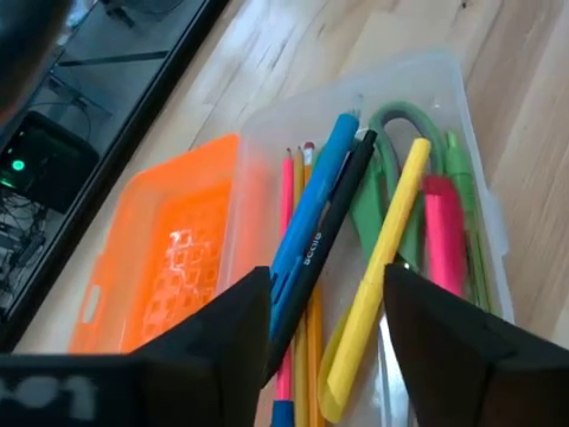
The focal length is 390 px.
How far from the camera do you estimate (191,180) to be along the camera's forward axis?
0.30 metres

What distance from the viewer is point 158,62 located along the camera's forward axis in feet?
9.34

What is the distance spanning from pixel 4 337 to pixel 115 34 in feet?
13.07

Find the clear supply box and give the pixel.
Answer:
(466,142)

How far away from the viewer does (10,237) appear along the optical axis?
9.198 feet

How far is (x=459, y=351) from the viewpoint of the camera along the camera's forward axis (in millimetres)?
66

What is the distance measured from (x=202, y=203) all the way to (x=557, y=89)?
0.24 meters

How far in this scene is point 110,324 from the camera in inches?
11.00

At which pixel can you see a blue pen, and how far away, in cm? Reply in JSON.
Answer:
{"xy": [317, 192], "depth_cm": 20.8}

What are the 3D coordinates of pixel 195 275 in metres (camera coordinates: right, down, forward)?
(-0.062, 0.044, 0.270)

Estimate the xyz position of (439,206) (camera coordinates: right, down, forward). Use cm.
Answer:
(6.7, -0.3, 16.4)

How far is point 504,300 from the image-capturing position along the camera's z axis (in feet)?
0.42

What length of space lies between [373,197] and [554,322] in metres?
0.10

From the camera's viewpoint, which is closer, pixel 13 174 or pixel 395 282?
pixel 395 282

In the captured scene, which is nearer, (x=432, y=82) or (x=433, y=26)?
(x=432, y=82)

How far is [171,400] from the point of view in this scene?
0.04 meters

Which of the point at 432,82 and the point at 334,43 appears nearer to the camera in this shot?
the point at 432,82

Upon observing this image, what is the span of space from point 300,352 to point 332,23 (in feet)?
0.88

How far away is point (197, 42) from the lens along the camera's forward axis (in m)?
0.45
